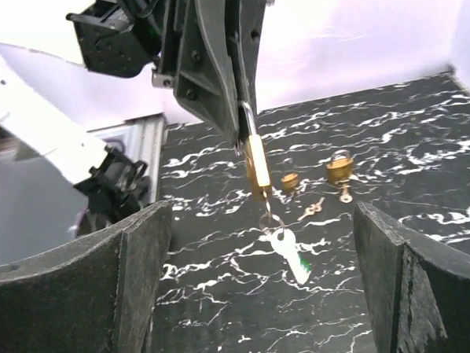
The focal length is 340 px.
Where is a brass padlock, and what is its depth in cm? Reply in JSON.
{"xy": [341, 163], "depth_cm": 61.4}
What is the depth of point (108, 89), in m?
0.773
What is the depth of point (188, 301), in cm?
50.7
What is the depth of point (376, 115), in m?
0.758
